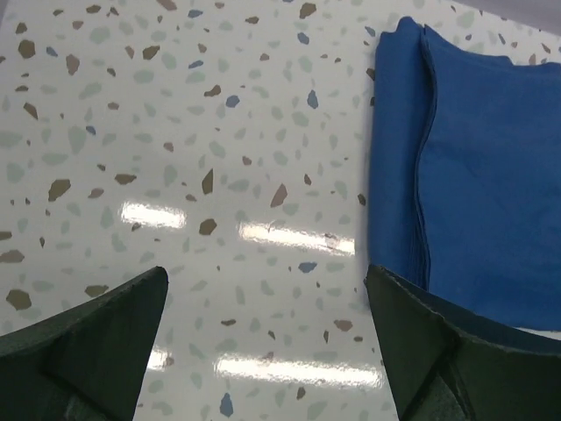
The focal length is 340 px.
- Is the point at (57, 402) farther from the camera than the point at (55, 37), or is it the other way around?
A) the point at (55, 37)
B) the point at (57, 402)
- A) the point at (55, 37)
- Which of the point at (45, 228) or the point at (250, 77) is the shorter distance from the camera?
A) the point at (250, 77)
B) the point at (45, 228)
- B) the point at (45, 228)
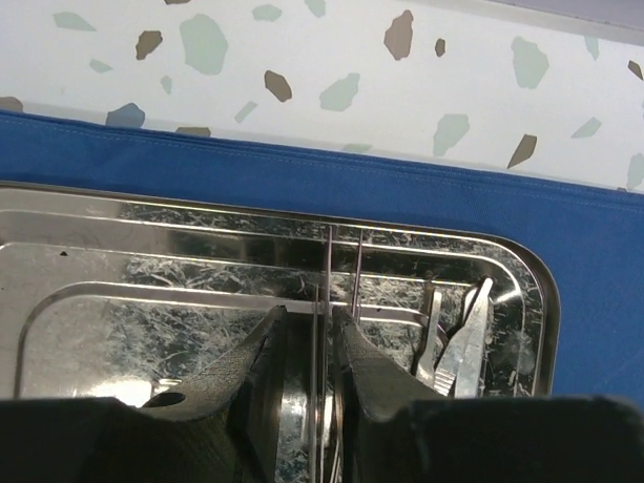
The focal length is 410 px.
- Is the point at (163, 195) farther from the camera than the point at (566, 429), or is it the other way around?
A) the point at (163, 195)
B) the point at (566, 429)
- A) the point at (163, 195)
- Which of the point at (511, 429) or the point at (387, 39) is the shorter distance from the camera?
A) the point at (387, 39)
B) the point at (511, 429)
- B) the point at (511, 429)
